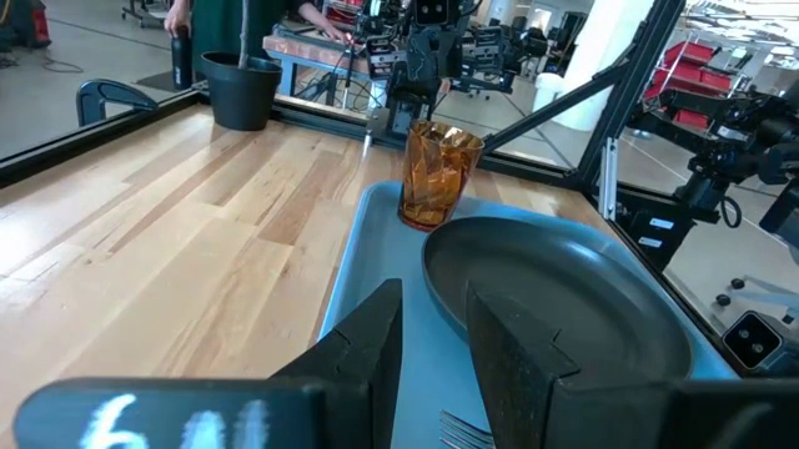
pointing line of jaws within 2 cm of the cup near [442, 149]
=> No
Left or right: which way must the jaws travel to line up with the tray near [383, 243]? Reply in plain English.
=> Horizontally, the tray near [383, 243] is offset from the gripper to the left.
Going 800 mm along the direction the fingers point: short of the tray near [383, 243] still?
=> No
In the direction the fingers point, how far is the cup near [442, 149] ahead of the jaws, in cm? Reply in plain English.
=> The fingertips would draw level with the cup near [442, 149] after a forward move of 35.4 cm.
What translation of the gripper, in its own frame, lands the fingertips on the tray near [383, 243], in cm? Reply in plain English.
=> The fingertips will meet the tray near [383, 243] after a gripper-frame move of 3.2 cm to the left, 11.5 cm down and 32.2 cm forward.
